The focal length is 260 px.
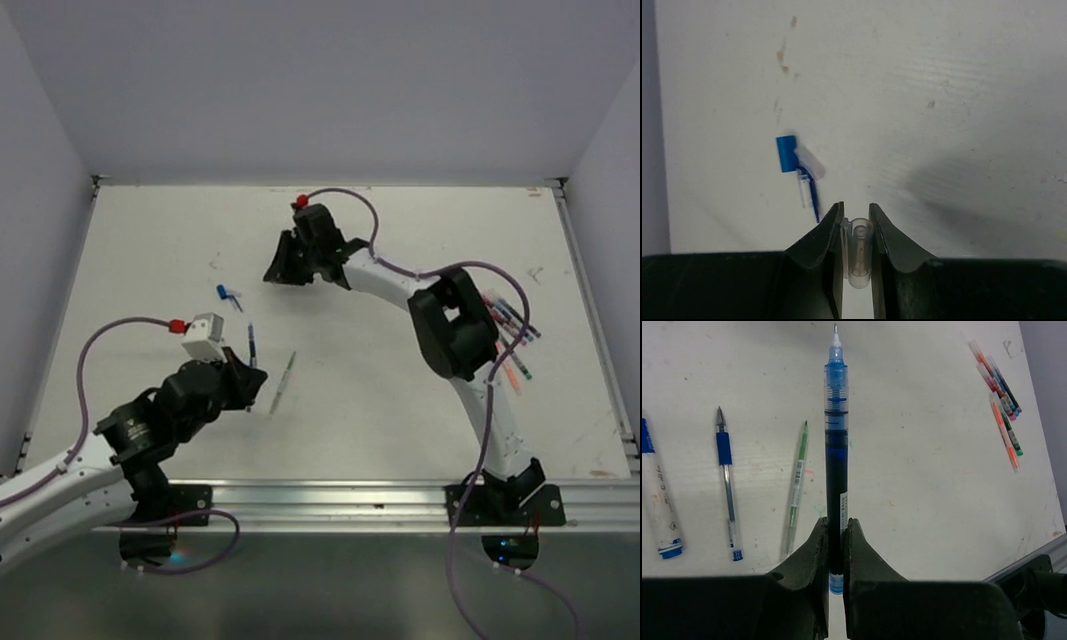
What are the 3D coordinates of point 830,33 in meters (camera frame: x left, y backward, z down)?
(0.021, -0.186, -0.093)

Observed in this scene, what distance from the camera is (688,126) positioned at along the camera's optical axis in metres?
0.36

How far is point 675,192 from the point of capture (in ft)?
1.44

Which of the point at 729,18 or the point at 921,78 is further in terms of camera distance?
the point at 729,18

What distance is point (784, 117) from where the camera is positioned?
0.23 m

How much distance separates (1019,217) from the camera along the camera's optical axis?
5.23 inches

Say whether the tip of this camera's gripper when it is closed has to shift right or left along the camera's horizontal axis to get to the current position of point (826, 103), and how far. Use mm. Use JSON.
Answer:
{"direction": "left", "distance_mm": 24}

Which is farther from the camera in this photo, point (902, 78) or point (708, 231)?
point (708, 231)

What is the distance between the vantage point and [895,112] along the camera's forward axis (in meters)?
0.17

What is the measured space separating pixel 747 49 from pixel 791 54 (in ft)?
0.22

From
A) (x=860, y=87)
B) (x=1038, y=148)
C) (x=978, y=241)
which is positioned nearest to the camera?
(x=1038, y=148)

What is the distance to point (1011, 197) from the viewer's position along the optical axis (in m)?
0.13

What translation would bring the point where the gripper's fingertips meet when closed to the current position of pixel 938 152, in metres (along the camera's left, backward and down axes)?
(-0.047, -0.004, -0.024)

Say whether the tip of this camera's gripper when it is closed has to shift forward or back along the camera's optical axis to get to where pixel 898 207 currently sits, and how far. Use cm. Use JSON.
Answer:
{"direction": "forward", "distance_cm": 2.7}

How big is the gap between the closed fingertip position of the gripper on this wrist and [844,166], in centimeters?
5.3

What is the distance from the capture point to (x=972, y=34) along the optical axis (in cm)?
13.2

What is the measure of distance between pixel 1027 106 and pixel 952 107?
36 millimetres

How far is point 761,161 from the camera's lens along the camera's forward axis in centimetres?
26.5

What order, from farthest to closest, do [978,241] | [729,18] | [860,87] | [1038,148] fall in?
[729,18], [860,87], [978,241], [1038,148]

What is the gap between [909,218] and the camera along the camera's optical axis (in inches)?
6.79

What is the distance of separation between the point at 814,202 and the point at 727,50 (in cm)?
18.9

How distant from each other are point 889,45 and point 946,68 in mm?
40

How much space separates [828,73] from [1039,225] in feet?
0.53

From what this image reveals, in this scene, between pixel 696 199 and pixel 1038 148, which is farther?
pixel 696 199

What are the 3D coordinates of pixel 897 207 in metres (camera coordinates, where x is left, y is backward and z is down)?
(-0.025, -0.176, 0.029)

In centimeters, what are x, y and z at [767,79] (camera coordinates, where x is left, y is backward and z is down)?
(8.4, -23.8, -7.7)

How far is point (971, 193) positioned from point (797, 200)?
0.504ft
